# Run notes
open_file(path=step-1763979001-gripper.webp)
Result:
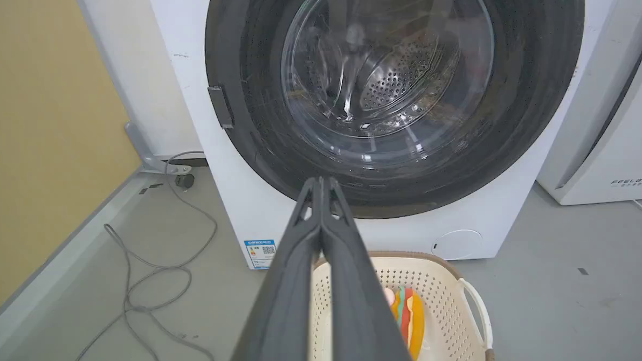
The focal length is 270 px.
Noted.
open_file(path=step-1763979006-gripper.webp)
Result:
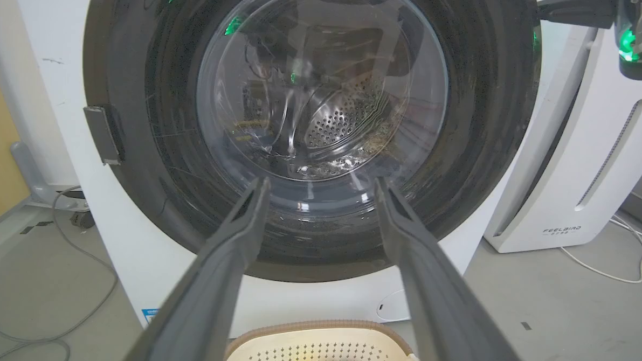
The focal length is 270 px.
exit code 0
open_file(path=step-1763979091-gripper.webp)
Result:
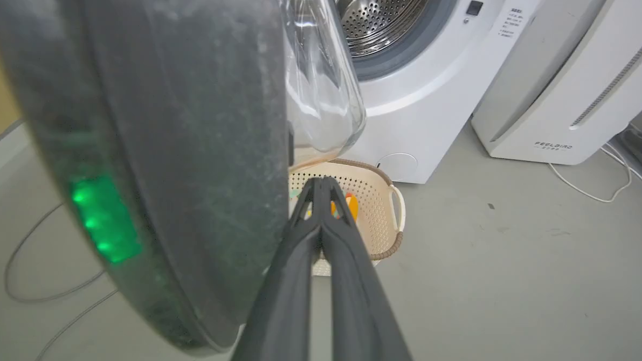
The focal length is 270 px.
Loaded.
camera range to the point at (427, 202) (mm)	761
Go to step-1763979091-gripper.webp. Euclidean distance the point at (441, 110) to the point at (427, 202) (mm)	295
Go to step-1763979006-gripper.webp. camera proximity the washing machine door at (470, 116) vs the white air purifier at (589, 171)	washing machine door
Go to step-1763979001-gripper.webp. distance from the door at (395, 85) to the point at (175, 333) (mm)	700
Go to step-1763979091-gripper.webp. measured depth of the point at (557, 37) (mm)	643
